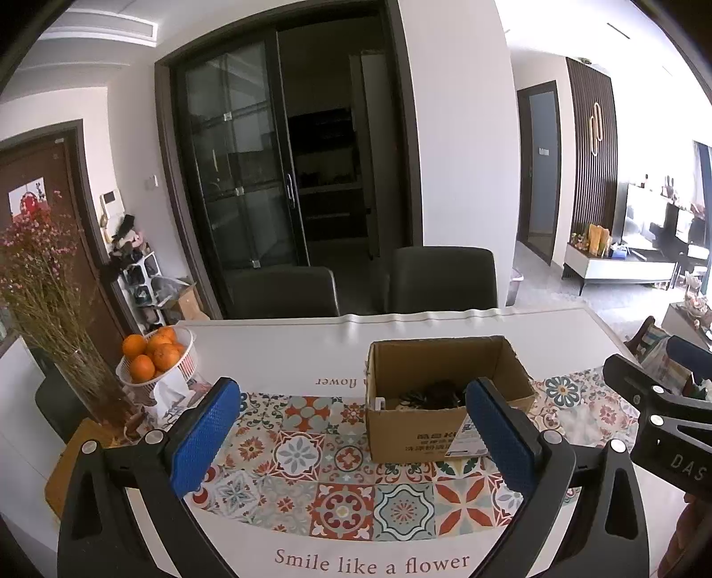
### distance from camera to pixel (446, 413)?
A) 31.1 cm B) 6.6 cm C) 11.1 cm D) 18.5 cm
A

### Please tell me the depth of pixel (317, 453) as seen from the camera.
A) 28.3 cm B) 18.5 cm C) 43.2 cm D) 65.9 cm
C

### Determine the distance from pixel (446, 413) to pixel (317, 453).
A) 79.3 cm B) 25.3 cm C) 14.3 cm D) 44.8 cm
B

### Pixel (260, 399) or pixel (271, 186): which one is nearer the camera?
A) pixel (260, 399) B) pixel (271, 186)
A

